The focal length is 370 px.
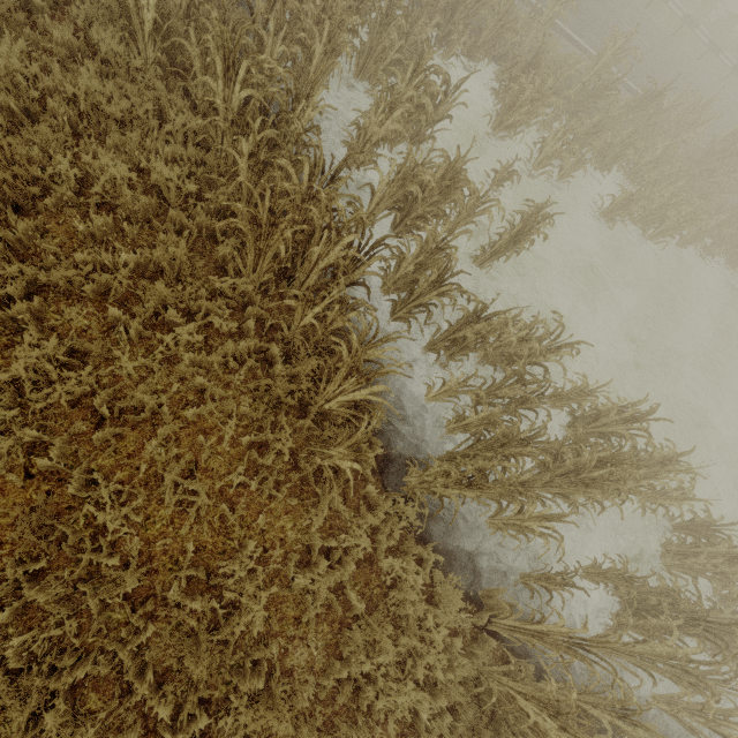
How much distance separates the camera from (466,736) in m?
4.54

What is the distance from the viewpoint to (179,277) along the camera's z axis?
4855mm

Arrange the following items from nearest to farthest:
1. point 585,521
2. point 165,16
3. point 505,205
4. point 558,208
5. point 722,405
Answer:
point 165,16 → point 585,521 → point 505,205 → point 558,208 → point 722,405

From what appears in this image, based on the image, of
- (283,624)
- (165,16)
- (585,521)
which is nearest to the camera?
(283,624)

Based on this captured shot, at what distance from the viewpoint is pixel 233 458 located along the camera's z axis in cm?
451

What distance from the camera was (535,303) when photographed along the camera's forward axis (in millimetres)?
8711

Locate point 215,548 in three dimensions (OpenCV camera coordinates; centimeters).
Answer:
(-174, 202, 416)

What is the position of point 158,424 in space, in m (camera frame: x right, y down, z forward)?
(-2.44, 0.65, 4.27)

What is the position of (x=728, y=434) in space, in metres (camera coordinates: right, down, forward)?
(10.62, 1.93, 10.91)

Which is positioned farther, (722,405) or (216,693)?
(722,405)

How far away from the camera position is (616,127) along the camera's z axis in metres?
10.4

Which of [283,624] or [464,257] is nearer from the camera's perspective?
[283,624]

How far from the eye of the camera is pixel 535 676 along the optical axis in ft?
17.7

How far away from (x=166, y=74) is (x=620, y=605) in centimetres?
1149

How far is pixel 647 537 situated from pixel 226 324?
9.36 metres

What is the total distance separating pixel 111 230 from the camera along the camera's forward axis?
15.1ft

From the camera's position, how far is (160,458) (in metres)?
4.05

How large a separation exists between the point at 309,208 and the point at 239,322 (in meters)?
1.78

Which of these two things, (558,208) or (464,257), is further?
(558,208)

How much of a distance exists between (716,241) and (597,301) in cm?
623

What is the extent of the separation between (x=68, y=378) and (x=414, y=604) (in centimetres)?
487

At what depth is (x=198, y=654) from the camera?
3.55m

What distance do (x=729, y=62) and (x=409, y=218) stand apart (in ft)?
78.9
